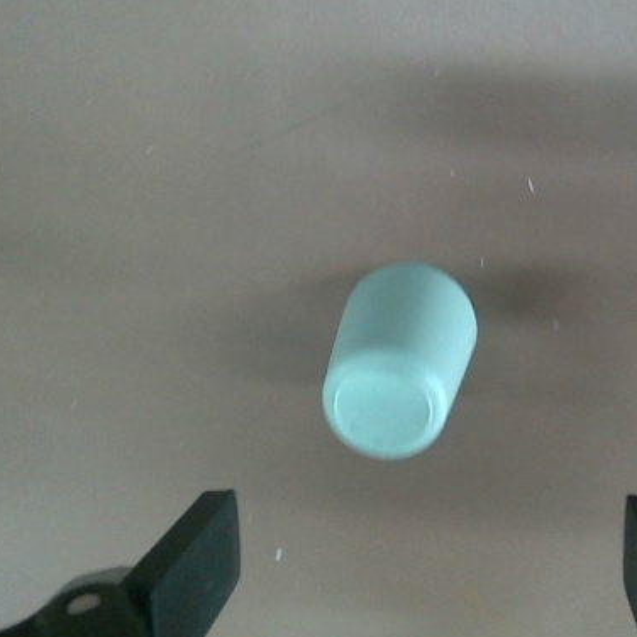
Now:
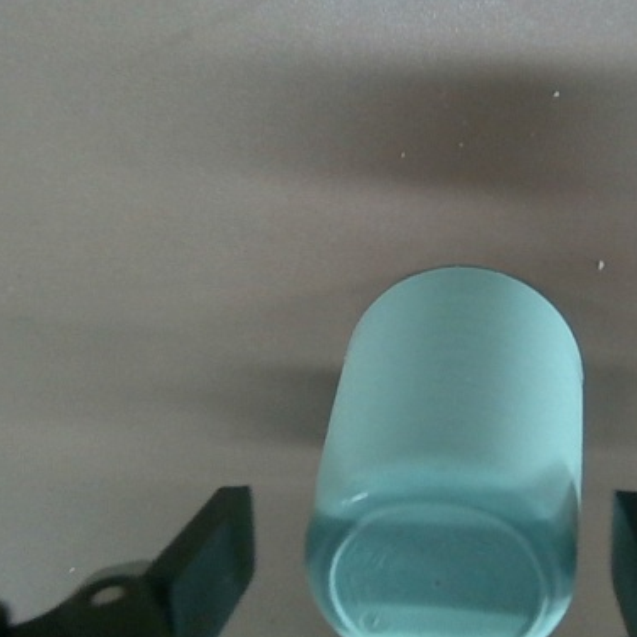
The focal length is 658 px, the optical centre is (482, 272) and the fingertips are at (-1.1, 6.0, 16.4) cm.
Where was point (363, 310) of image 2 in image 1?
[352, 290]
